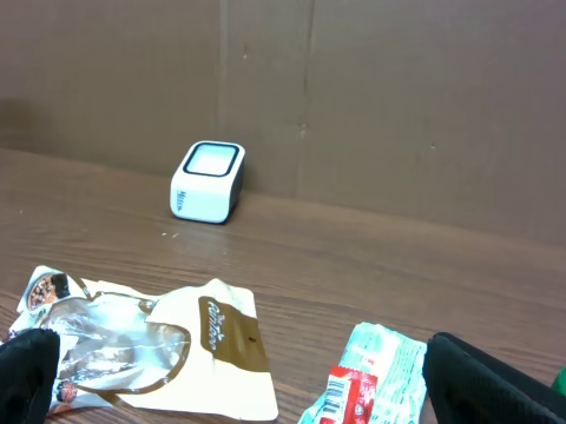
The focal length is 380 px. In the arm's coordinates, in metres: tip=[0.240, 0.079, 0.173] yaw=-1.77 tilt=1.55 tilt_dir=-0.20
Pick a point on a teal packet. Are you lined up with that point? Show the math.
Teal packet: pixel (376, 365)
Where the gripper would land, going straight down: below the image
Error right in the image ≈ 0.108 m
Error up in the image ≈ 0.143 m
Image right, in the arm's axes = (cos(yaw), sin(yaw)) = (cos(-1.77), sin(-1.77)) = (-0.198, -0.980)
Image up, in the arm's axes = (-sin(yaw), cos(yaw)) = (0.980, -0.198)
Move = error right · image right + error up · image up = 0.108 · (-0.198, -0.980) + 0.143 · (0.980, -0.198) = (0.119, -0.134) m
Goal = tip + move = (0.240, 0.079) + (0.119, -0.134) = (0.359, -0.055) m
Distance to move = √(0.119² + (-0.134)²) = 0.179 m
Lined up (within 0.02 m)? 0.179 ≥ 0.02, so no
